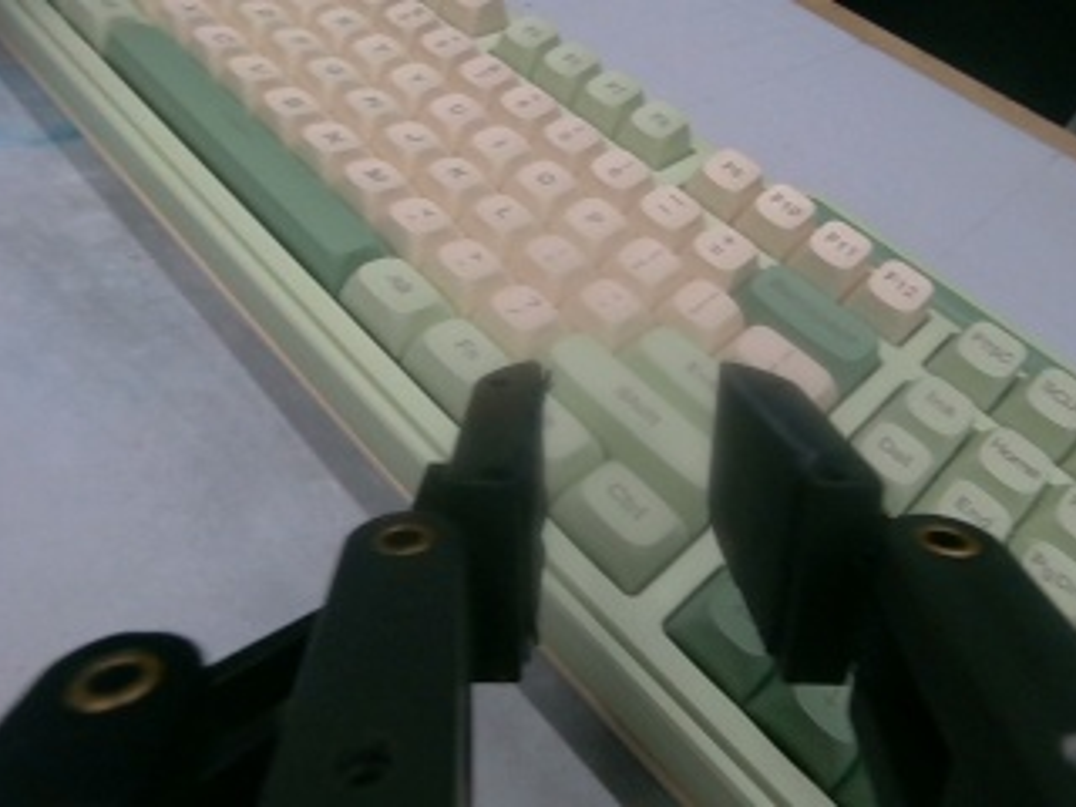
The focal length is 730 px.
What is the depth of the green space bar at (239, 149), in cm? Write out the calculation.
Actual size ≈ 1.7 cm
Edge pixels: (215, 174), (263, 126)
Size in pixels = √((263 − 215)² + (174 − 126)²) = 68 px
Depth = focal length × actual size ÷ size in pixels = 730 × 1.7 ÷ 68 = 18.2 cm
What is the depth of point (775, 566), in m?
0.084
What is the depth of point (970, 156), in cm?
34.1
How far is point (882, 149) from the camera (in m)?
0.325
